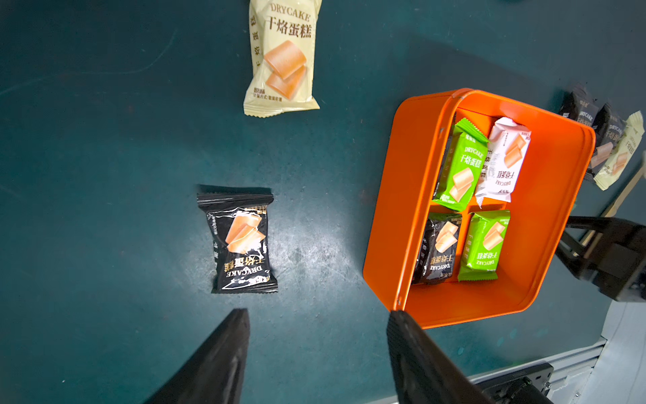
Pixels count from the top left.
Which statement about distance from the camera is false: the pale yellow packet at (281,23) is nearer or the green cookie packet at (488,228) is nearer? the green cookie packet is nearer
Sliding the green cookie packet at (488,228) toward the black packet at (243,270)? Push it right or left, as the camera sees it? left
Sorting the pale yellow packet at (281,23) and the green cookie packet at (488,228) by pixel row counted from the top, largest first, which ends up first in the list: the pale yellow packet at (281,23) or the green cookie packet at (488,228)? the green cookie packet
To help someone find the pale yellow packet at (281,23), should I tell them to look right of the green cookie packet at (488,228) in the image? no
